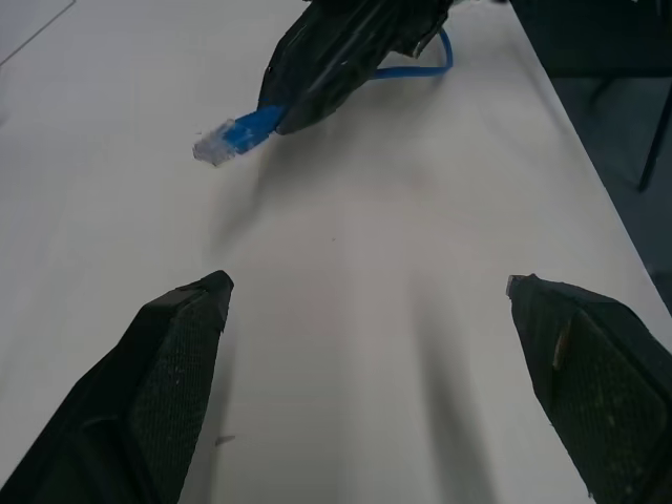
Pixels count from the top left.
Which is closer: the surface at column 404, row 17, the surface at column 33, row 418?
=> the surface at column 33, row 418
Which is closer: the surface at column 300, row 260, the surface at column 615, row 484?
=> the surface at column 615, row 484
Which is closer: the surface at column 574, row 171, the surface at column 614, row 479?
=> the surface at column 614, row 479
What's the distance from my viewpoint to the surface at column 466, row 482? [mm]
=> roughly 126 millimetres
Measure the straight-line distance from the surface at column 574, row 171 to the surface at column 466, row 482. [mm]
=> roughly 162 millimetres
